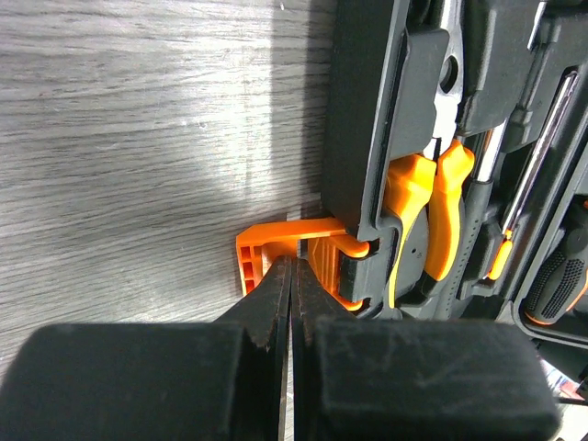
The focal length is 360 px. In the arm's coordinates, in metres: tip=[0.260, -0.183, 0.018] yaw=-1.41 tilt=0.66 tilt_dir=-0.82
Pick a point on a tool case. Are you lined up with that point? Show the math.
Tool case: at (525, 46)
Spot straight below the gripper: (280, 254)
Error right in the image ≈ 0.091 m
Error up in the image ≈ 0.080 m
Image right, in the arm's axes = (cos(yaw), sin(yaw)) = (cos(-1.41), sin(-1.41)) = (0.160, -0.987)
Image up, in the arm's axes = (-sin(yaw), cos(yaw)) = (0.987, 0.160)
Move = error right * image right + error up * image up = 0.091 * (0.160, -0.987) + 0.080 * (0.987, 0.160) = (0.094, -0.077) m
New position = tip + move = (0.260, -0.183) + (0.094, -0.077) = (0.354, -0.260) m
Distance to move = sqrt(0.094^2 + (-0.077)^2) = 0.122 m
Lined up (within 0.02 m)? 0.122 >= 0.02, so no
